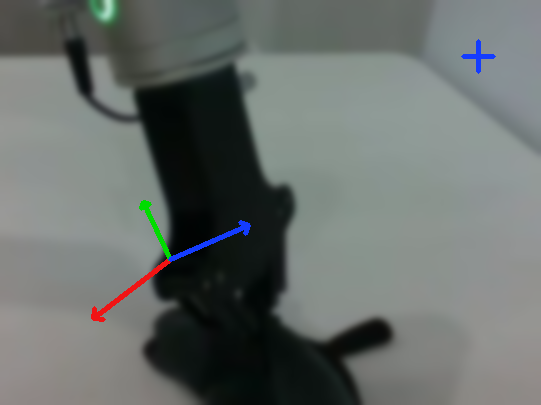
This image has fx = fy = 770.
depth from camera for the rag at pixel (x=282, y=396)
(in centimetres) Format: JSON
{"estimate_cm": 34.1}
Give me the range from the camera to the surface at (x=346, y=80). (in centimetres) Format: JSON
{"estimate_cm": 75.3}
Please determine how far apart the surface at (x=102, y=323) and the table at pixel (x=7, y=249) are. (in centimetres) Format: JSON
{"estimate_cm": 8.8}
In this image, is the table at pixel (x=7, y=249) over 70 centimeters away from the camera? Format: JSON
{"estimate": false}
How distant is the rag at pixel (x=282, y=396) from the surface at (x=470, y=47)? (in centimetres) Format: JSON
{"estimate_cm": 51.9}
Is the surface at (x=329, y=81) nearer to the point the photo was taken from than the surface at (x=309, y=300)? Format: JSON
{"estimate": false}
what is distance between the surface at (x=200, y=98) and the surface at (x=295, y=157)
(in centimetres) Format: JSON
{"estimate_cm": 30.3}
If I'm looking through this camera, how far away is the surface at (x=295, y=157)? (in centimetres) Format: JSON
{"estimate_cm": 60.6}
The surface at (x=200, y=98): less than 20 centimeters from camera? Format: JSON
{"estimate": false}
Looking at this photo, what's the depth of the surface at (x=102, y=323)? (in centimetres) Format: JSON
{"estimate_cm": 42.1}
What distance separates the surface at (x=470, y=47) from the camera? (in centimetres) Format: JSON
{"estimate_cm": 76.1}
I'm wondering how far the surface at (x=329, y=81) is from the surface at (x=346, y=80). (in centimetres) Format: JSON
{"estimate_cm": 2.0}
